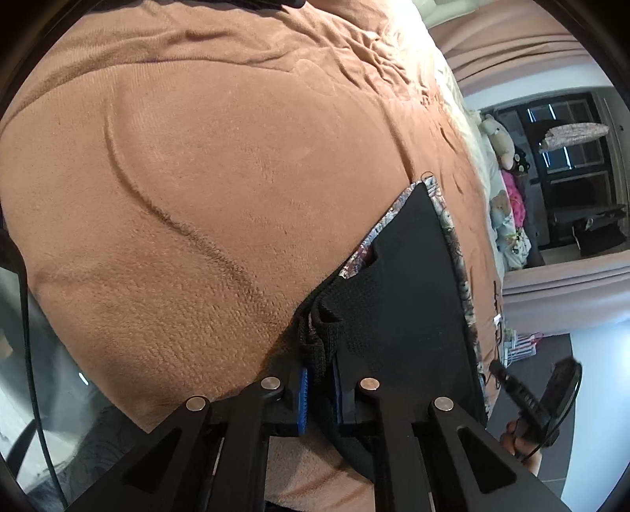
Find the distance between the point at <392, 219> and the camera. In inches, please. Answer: 8.5 inches.
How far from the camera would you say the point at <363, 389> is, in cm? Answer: 7.4 centimetres.
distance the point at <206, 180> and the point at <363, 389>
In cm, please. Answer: 10.9 centimetres.
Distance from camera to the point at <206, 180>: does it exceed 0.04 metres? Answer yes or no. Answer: Yes.
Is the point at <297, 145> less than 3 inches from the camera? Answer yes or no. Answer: No.
